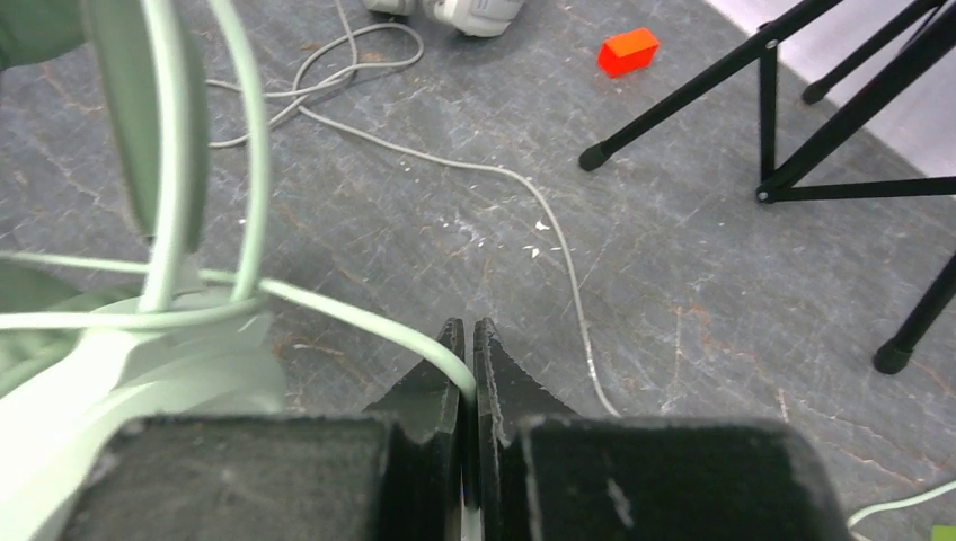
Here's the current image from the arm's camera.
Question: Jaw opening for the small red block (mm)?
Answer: about 38 mm

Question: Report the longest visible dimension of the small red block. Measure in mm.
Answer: about 61 mm

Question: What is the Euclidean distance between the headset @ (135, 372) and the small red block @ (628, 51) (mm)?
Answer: about 467 mm

